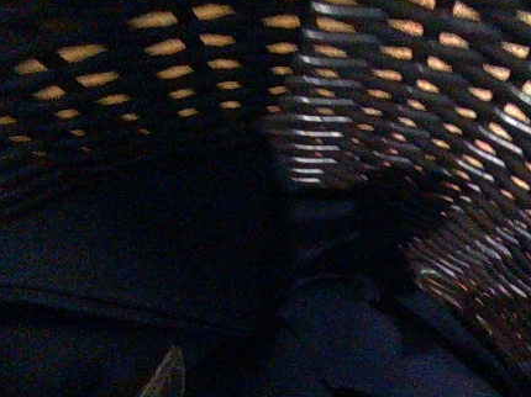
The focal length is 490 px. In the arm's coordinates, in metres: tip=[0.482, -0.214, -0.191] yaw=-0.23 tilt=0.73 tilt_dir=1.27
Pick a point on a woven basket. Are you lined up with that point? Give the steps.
Woven basket: pixel (494, 104)
Where the gripper would land, going straight down: (339, 350)
Offset right in the picture ~ 0.034 m
Offset up in the picture ~ 0.065 m
Picture right, in the arm's axes = (cos(yaw), sin(yaw)) = (cos(-0.23), sin(-0.23)) = (0.974, -0.228)
Picture up, in the arm's axes = (-sin(yaw), cos(yaw)) = (0.228, 0.974)
Move = offset right * picture right + offset up * picture up = 0.034 * (0.974, -0.228) + 0.065 * (0.228, 0.974) = (0.048, 0.056) m
New position = tip + move = (0.482, -0.214) + (0.048, 0.056) = (0.530, -0.158) m
Distance to move = sqrt(0.048**2 + 0.056**2) = 0.074 m
Lined up (within 0.02 m)? 0.074 >= 0.02, so no
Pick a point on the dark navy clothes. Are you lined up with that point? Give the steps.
Dark navy clothes: pixel (347, 363)
Where the gripper would land, going straight down: (339, 350)
Offset right in the picture ~ 0.003 m
Offset up in the picture ~ -0.004 m
Picture right, in the arm's axes = (cos(yaw), sin(yaw)) = (cos(-0.23), sin(-0.23)) = (0.974, -0.228)
Picture up, in the arm's axes = (-sin(yaw), cos(yaw)) = (0.228, 0.974)
Move = offset right * picture right + offset up * picture up = 0.003 * (0.974, -0.228) + (-0.004) * (0.228, 0.974) = (0.002, -0.005) m
New position = tip + move = (0.482, -0.214) + (0.002, -0.005) = (0.484, -0.219) m
Distance to move = sqrt(0.002**2 + (-0.005)**2) = 0.005 m
Lined up (within 0.02 m)? 0.005 < 0.02, so yes
